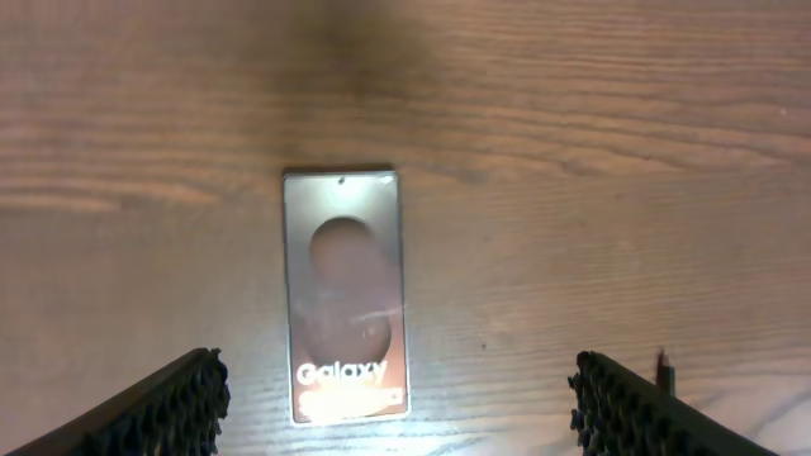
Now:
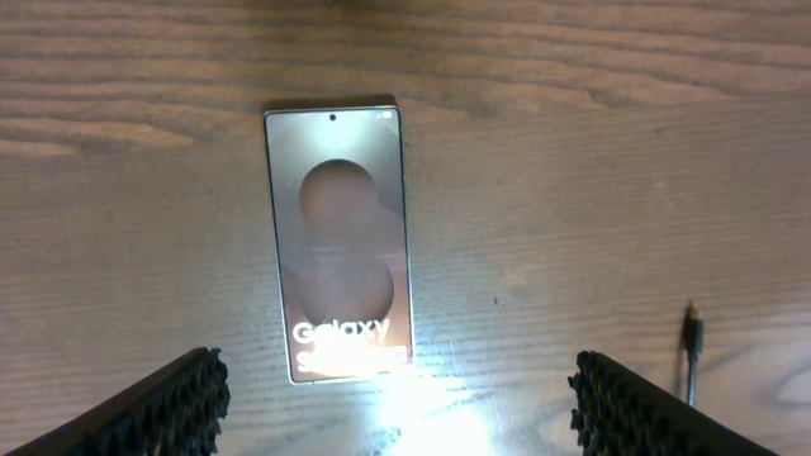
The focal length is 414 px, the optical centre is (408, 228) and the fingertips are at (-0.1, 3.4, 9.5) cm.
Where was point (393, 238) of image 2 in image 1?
[391, 287]
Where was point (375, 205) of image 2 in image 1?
[376, 257]
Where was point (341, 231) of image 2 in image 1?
[345, 279]
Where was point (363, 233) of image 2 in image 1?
[364, 282]
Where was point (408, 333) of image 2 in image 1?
[403, 376]
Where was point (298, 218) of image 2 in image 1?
[308, 268]
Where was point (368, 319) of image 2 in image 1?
[367, 362]
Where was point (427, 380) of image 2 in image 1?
[421, 424]
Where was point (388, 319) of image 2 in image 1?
[385, 362]
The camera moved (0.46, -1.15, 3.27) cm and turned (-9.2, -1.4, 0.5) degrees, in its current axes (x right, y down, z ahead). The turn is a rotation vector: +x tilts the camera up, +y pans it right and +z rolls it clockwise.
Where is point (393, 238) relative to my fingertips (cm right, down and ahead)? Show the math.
In image 1: (391, 287)
Lens distortion: small
Corrected for the turn = (391, 287) rotated by (9.2, 1.4, -0.5) degrees = (401, 220)
Shift in y = 220 - 238 = -18 px
Pixels from centre = 220 - 228 = -8 px
Depth = (focal length · move down - pixels from centre · move ahead) / shift = (414 · (-1.15) - (-8) · 3.27) / (-18) = (-476.1 - (-26.16)) / (-18) = -449.94 / (-18) = 25.0 cm
Right of the camera = (x - centre x) · depth / focal length = (393 - 408) · 25.0 / 414 = -0.9 cm
Down from the camera = (y - centre y) · depth / focal length = (238 - 228) · 25.0 / 414 = 0.6 cm
From the fingertips = (right, down, depth) - fingertips = (-0.9, 0.6, 25.0) - (-0.1, 3.4, 9.5) = (-0.8, -2.8, 15.5) cm
Would closing now pinch that exact spot? no
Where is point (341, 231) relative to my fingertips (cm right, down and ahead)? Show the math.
In image 1: (345, 279)
Lens distortion: small
Corrected for the turn = (345, 279) rotated by (9.2, 1.4, -0.5) degrees = (356, 213)
Shift in y = 213 - 231 = -18 px
Pixels from centre = 213 - 228 = -15 px
Depth = (focal length · move down - pixels from centre · move ahead) / shift = (414 · (-1.15) - (-15) · 3.27) / (-18) = (-476.1 - (-49.05)) / (-18) = -427.05 / (-18) = 23.7 cm
Right of the camera = (x - centre x) · depth / focal length = (341 - 408) · 23.7 / 414 = -3.8 cm
Down from the camera = (y - centre y) · depth / focal length = (231 - 228) · 23.7 / 414 = 0.2 cm
From the fingertips = (right, down, depth) - fingertips = (-3.8, 0.2, 23.7) - (-0.1, 3.4, 9.5) = (-3.7, -3.2, 14.2) cm
Would closing now pinch that exact spot? no
